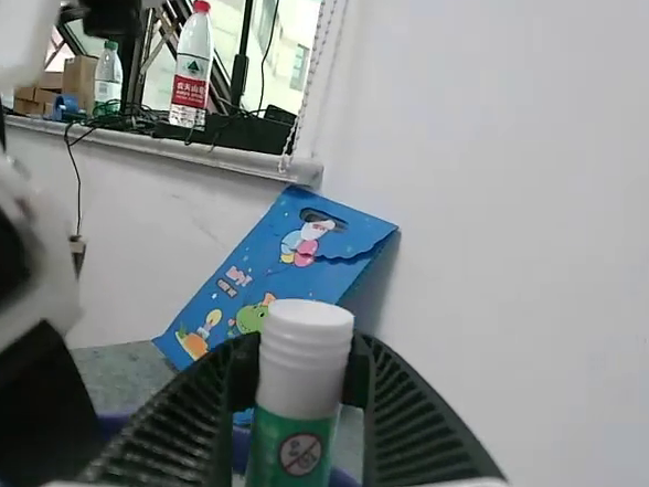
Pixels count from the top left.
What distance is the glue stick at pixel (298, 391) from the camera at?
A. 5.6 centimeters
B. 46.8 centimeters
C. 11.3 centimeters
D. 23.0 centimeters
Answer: C. 11.3 centimeters
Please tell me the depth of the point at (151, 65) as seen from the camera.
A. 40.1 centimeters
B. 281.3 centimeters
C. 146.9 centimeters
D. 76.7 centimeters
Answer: C. 146.9 centimeters
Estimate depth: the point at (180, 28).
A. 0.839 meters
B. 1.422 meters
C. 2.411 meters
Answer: B. 1.422 meters
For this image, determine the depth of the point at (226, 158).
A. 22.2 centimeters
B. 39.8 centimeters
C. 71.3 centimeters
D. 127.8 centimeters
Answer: C. 71.3 centimeters
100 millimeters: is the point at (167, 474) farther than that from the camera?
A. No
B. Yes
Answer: A. No
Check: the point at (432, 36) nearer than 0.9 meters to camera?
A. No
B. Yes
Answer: B. Yes
